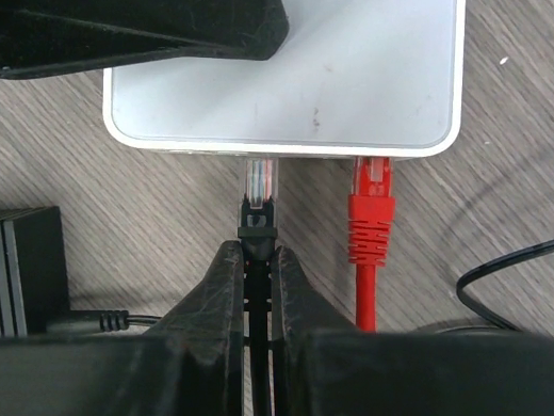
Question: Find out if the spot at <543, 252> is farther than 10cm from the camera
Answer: yes

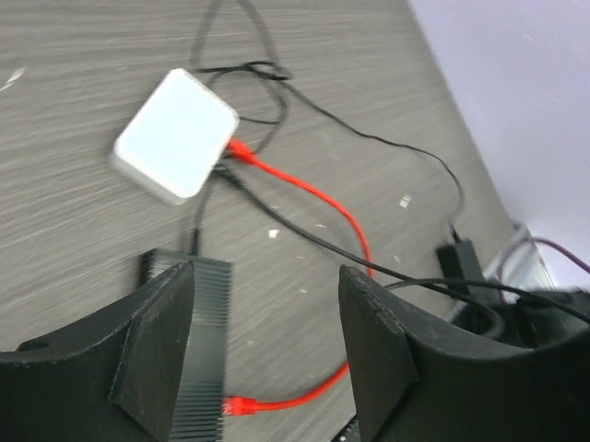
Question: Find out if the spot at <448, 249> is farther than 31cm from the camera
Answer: yes

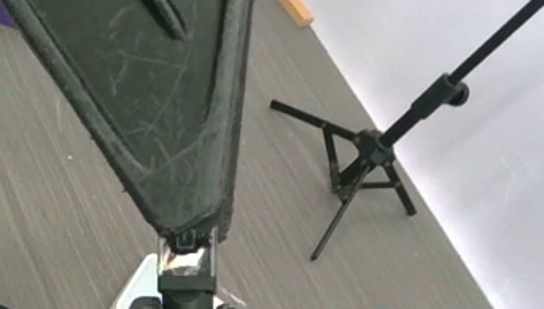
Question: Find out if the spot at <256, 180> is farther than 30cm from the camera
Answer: yes

